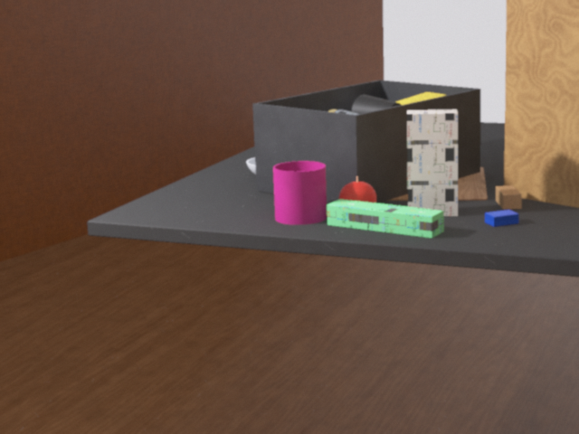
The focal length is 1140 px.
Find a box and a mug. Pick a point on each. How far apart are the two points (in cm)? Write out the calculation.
Box: pixel (385, 218), depth ≈ 188.7 cm
Mug: pixel (299, 193), depth ≈ 194.8 cm
Offset across the image ≈ 14.8 cm
Depth offset = 194.8 − 188.7 = 6.1 cm
Total distance = √(offset across the image² + depth offset²) = √(14.8² + 6.1²) = 16.0 cm
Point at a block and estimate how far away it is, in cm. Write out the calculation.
Location: (501, 218)
Edge pixels: (485, 220), (517, 216)
Apparent size = √((517 − 485)² + (220 − 216)²) = 32 px
Actual size ≈ 5.4 cm
Depth = focal length × actual size / apparent size = 1140 × 5.4 / 32 = 192.4 cm
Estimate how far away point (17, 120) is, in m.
5.119
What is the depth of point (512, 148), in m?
2.083
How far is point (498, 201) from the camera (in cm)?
205.5
